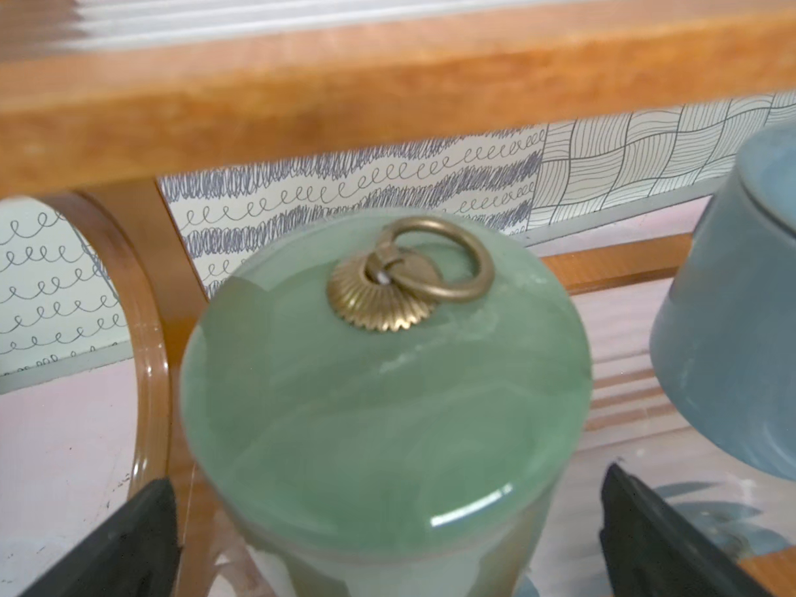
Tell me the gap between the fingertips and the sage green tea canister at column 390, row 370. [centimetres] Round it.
4 centimetres
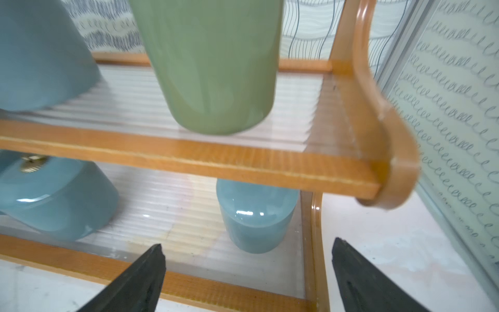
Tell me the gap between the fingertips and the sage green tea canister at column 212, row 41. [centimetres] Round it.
10 centimetres
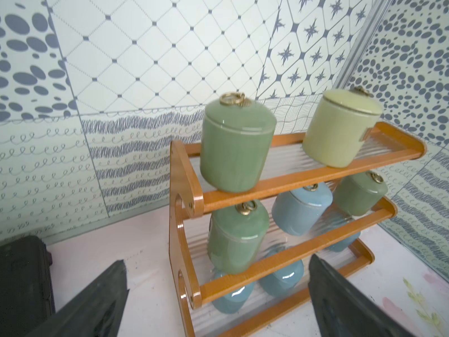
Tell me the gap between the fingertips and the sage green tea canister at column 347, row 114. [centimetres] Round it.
25 centimetres
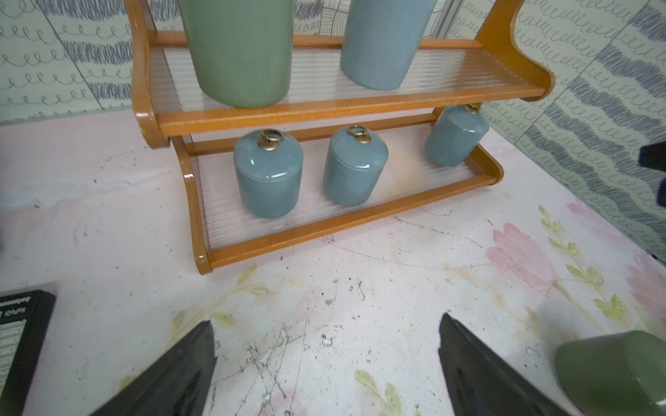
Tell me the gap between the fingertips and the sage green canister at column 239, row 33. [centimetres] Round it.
17 centimetres
